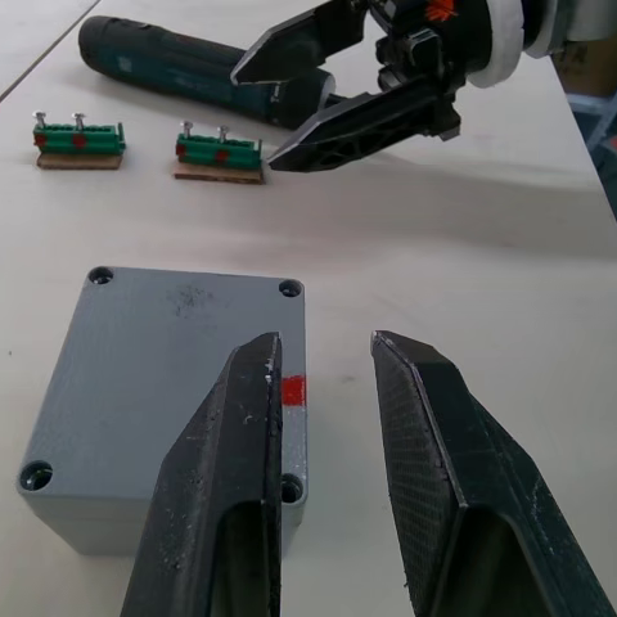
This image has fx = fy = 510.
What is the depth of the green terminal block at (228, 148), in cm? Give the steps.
Actual size ≈ 4.6 cm
Edge pixels: (176, 141), (260, 153)
Size in the image = √((260 - 176)² + (153 - 141)²) = 85 px
Depth = focal length × actual size / size in the image = 510 × 4.6 / 85 = 27.6 cm
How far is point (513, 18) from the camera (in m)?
0.212
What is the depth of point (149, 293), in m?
0.159
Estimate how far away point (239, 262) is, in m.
0.243
